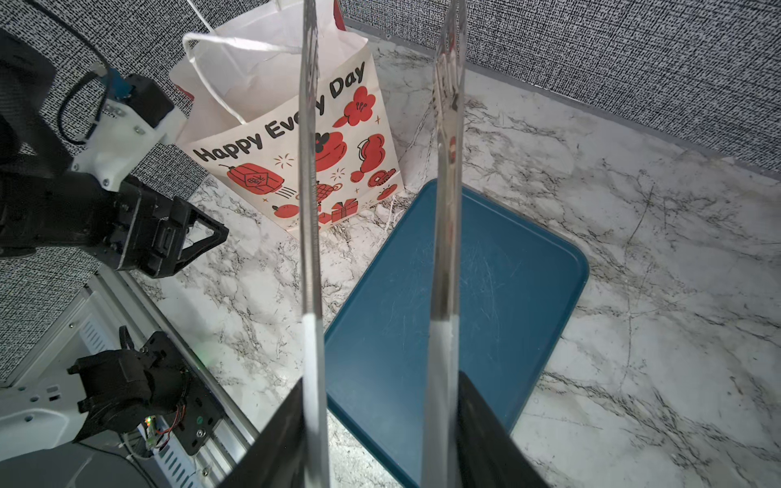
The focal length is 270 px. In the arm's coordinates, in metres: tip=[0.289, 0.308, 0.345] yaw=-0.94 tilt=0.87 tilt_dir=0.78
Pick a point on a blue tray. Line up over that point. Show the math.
Blue tray: pixel (487, 295)
Spot straight below the gripper: (421, 368)
Offset right in the image ≈ 0.101 m
Offset up in the image ≈ 0.094 m
Image right, in the arm's axes = (cos(yaw), sin(yaw)) = (cos(-0.94), sin(-0.94)) = (0.590, -0.808)
Image up, in the arm's axes = (-sin(yaw), cos(yaw)) = (0.808, 0.590)
Move = offset right × image right + offset up × image up = 0.101 × (0.590, -0.808) + 0.094 × (0.808, 0.590) = (0.136, -0.026) m
Goal = tip + move = (0.289, 0.308) + (0.136, -0.026) = (0.425, 0.282) m
Distance to move = √(0.136² + (-0.026)²) = 0.138 m
Already lined up (within 0.02 m)? 0.138 ≥ 0.02, so no
